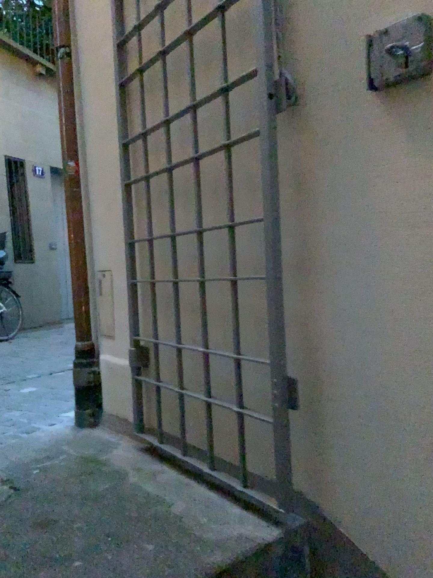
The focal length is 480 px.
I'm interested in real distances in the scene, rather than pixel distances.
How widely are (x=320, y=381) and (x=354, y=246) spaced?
351mm

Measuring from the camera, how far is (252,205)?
135 centimetres

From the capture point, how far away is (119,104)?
73.1 inches

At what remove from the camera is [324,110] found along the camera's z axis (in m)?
1.14

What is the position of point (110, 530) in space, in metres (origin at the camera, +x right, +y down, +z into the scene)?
(-0.27, 0.64, 1.24)

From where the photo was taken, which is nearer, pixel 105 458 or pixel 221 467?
pixel 221 467

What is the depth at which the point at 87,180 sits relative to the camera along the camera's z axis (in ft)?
7.29

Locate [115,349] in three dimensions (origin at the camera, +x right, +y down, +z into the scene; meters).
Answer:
(-0.43, 0.28, 2.04)

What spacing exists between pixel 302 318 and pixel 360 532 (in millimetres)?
523

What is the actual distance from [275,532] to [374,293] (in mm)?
666

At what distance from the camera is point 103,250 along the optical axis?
6.82 feet

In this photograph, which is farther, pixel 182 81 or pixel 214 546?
pixel 182 81

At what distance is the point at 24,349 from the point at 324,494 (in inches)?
160

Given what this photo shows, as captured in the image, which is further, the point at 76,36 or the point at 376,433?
the point at 76,36

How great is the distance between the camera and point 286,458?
4.30 ft

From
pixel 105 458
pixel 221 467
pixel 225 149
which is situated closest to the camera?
pixel 225 149

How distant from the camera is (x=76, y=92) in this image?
7.36ft

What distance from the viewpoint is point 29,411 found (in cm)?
245

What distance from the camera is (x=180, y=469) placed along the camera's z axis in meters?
1.60

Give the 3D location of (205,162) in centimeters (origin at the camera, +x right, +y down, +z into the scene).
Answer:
(-3, -37, 147)

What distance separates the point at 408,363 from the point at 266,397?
45 centimetres

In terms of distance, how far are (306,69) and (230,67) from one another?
31 cm

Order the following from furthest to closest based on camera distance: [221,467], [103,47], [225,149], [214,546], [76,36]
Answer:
1. [76,36]
2. [103,47]
3. [221,467]
4. [225,149]
5. [214,546]
